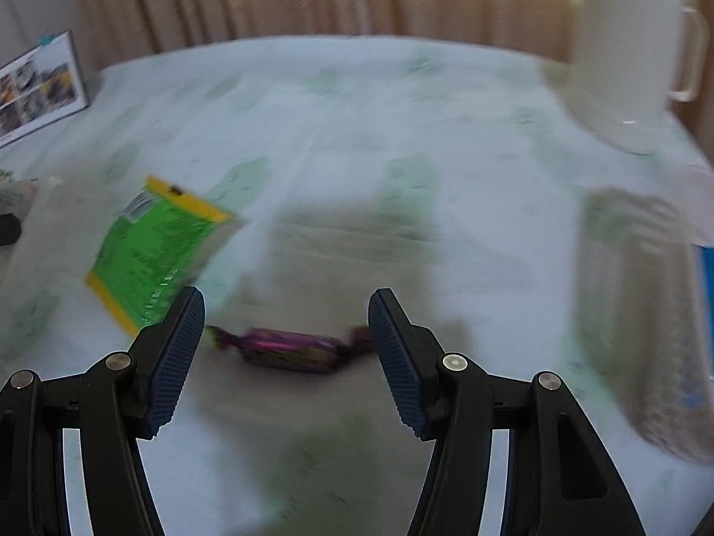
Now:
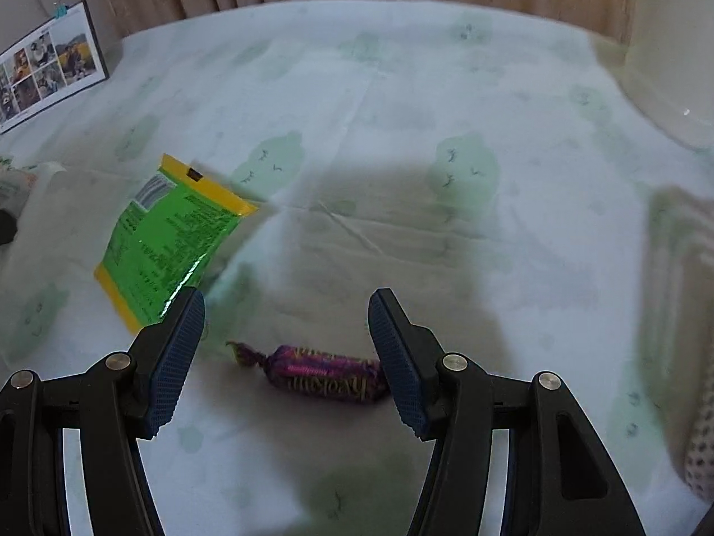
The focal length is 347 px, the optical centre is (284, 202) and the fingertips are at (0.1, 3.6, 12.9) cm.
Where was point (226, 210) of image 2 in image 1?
[204, 219]
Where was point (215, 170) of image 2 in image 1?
[193, 189]
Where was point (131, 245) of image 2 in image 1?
[121, 251]
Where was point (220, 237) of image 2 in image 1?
[198, 239]
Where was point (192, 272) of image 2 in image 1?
[176, 269]
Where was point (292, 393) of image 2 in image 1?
[262, 367]
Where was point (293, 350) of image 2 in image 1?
[262, 331]
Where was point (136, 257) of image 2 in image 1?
[126, 260]
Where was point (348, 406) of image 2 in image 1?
[311, 376]
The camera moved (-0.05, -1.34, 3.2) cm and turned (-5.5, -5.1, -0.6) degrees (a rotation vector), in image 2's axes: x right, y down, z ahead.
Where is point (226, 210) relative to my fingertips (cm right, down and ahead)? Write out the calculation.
In image 1: (204, 219)
Lens distortion: small
Without the rotation = (204, 219) rotated by (5.5, 5.1, 0.6) degrees = (236, 185)
Parallax in y = 185 − 210 = -25 px
Pixels from centre = 185 − 202 = -17 px
Depth = (focal length × move down − pixels from centre × move ahead) / parallax = (347 × (-1.34) − (-17) × 3.2) / (-25) = (-464.98 − (-54.4)) / (-25) = -410.58 / (-25) = 16.4 cm
Right of the camera = (x − centre x) × depth / focal length = (226 − 284) × 16.4 / 347 = -2.7 cm
Down from the camera = (y − centre y) × depth / focal length = (210 − 202) × 16.4 / 347 = 0.4 cm
Offset = (right, down, depth) − fingertips = (-2.7, 0.4, 16.4) − (0.1, 3.6, 12.9) = (-2.8, -3.2, 3.5) cm
If I closed now, would that point be between the fingertips? no
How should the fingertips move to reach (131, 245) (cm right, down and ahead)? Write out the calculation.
In image 1: (121, 251)
Lens distortion: large, but it has little effect on this depth
Without the rotation = (121, 251) rotated by (5.5, 5.1, 0.6) degrees = (158, 215)
Parallax in y = 215 − 245 = -30 px
Pixels from centre = 215 − 202 = 13 px
Depth = (focal length × move down − pixels from centre × move ahead) / parallax = (347 × (-1.34) − 13 × 3.2) / (-30) = (-464.98 − 41.6) / (-30) = -506.58 / (-30) = 16.9 cm
Right of the camera ≈ -8.0 cm
Down from the camera ≈ 2.2 cm
Offset = (right, down, depth) − fingertips = (-8.0, 2.2, 16.9) − (0.1, 3.6, 12.9) = (-8.1, -1.4, 4.0) cm
If I closed now, would that point be between the fingertips? no
